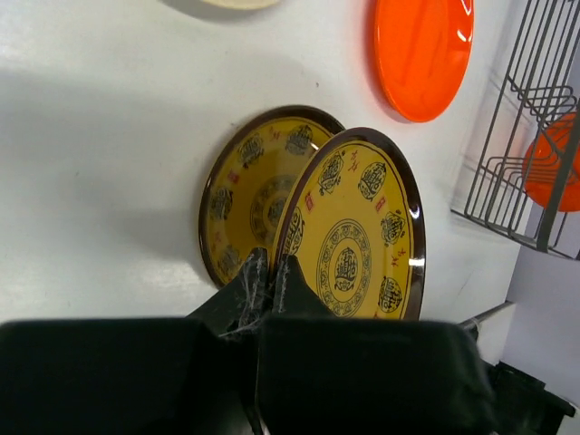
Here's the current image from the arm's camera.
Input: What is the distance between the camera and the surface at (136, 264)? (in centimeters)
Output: 20.5 cm.
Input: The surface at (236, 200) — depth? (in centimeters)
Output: 23.5 cm.
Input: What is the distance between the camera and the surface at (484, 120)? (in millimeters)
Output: 451 mm.
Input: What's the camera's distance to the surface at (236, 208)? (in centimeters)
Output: 23.6 cm.
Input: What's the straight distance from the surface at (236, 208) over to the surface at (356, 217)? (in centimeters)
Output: 8.1 cm.
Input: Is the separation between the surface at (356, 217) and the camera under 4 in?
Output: Nope.
